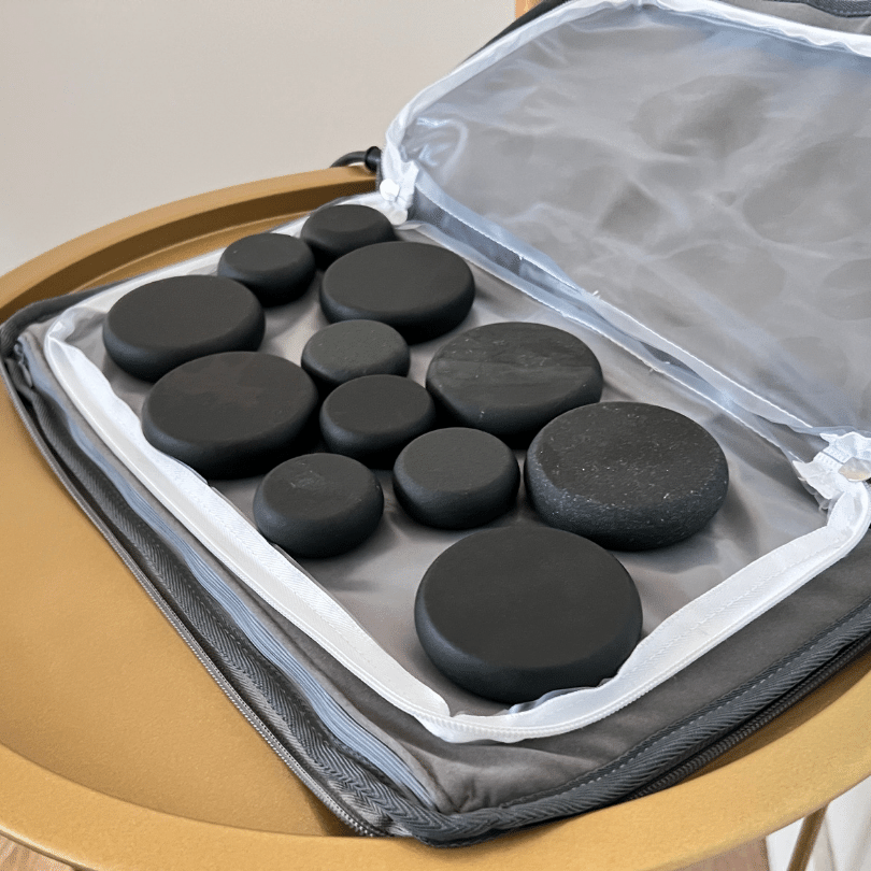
I'm wondering whether the smooth black stone near (526, 612) is less wide than 6 in. Reply YES or NO. Answer: YES
